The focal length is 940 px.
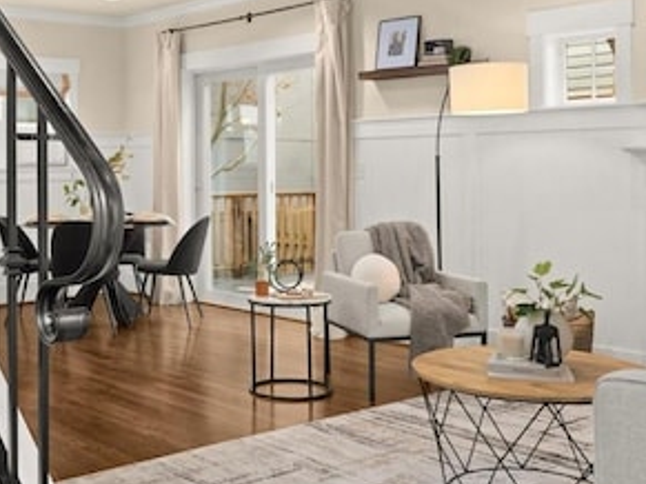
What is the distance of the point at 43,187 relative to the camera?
4.57 ft

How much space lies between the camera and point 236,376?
17.7 ft

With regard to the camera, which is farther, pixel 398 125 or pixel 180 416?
pixel 398 125

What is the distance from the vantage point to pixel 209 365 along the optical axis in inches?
224

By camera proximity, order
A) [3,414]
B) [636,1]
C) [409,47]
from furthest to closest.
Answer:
1. [409,47]
2. [636,1]
3. [3,414]

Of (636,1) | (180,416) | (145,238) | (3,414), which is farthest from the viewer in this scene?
(145,238)

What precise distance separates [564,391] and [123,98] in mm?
6764

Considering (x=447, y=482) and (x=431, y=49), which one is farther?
(x=431, y=49)

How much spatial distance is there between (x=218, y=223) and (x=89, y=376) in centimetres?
340

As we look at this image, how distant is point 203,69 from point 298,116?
1110 millimetres

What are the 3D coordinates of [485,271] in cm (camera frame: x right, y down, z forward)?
(103, 19, 636)

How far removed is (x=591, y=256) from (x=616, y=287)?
0.22 meters

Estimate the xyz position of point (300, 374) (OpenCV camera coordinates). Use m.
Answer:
(-0.14, 0.75, 5.49)

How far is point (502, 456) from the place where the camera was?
12.9ft

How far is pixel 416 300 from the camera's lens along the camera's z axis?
531cm

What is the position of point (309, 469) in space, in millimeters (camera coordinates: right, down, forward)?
(-61, 880, 3745)

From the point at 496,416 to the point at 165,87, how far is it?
4874mm

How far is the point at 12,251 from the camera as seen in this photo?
142cm

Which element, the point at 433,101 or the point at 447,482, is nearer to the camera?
the point at 447,482

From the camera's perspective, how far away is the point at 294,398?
16.0 feet

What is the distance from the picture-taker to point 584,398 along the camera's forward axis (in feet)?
10.2

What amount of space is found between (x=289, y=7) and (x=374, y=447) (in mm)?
4342

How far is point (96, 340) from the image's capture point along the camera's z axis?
6.36 m
